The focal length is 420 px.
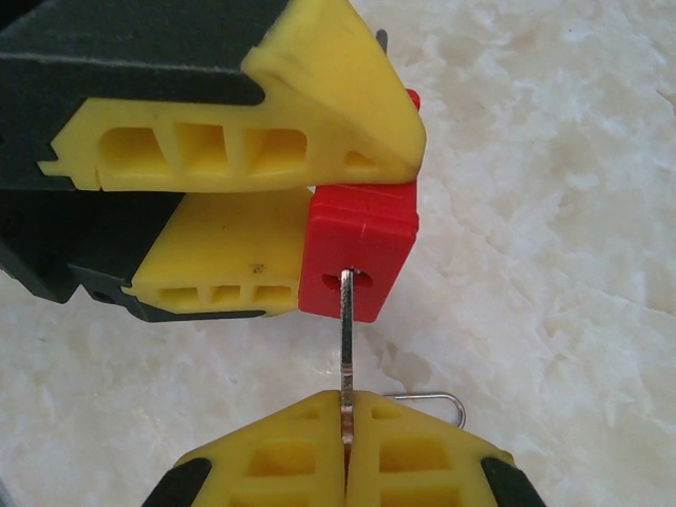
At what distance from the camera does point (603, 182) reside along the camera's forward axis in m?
0.33

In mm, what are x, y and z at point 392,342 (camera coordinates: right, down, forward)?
(40, 63, 309)

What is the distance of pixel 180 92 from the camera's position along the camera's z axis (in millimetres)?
58

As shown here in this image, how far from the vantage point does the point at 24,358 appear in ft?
1.07

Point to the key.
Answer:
(345, 338)

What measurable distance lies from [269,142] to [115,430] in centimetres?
31.7

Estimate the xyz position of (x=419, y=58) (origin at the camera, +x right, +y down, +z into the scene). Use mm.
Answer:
(72, -177, 366)

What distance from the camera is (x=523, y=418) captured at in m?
0.29

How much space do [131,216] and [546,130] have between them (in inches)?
13.22

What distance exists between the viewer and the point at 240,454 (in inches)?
2.59

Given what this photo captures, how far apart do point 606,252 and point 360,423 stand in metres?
0.31

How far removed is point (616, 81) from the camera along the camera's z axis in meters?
0.35

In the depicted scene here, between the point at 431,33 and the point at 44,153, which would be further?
the point at 431,33

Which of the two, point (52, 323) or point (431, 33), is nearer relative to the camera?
point (52, 323)

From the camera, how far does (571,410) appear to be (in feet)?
0.95

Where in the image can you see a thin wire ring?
(433, 399)

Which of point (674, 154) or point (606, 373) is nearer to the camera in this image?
point (606, 373)

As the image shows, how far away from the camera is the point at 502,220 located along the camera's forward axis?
32.6 centimetres

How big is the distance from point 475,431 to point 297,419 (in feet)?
0.83
